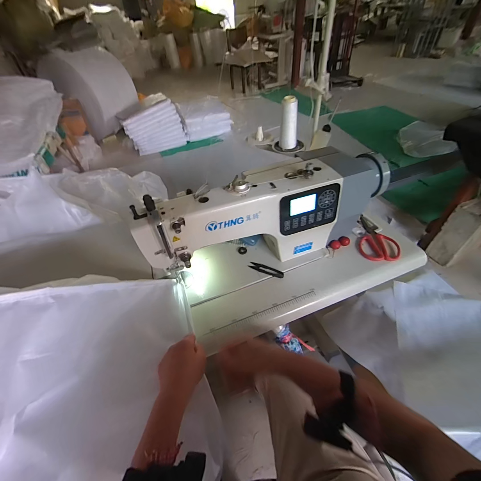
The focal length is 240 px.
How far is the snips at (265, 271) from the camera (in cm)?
64.4
